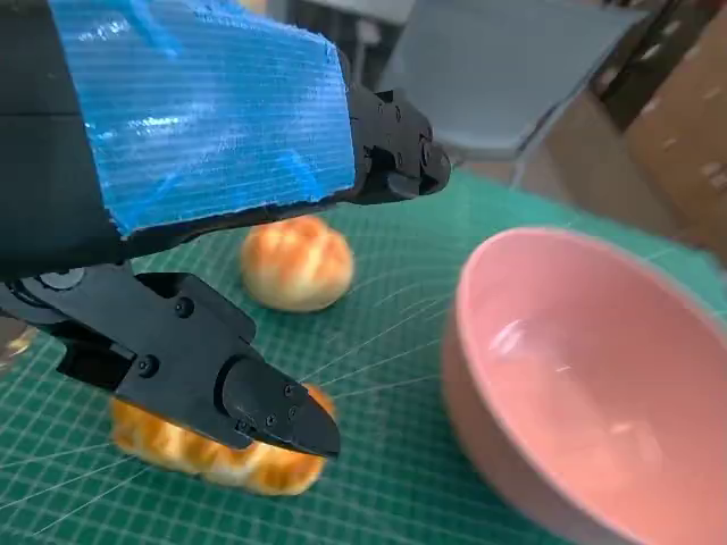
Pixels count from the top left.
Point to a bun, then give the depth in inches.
(298,265), 11 in
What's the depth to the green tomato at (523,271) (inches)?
This image doesn't seem to have a green tomato in it.
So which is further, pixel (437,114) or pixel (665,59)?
Pixel (665,59), I'd say.
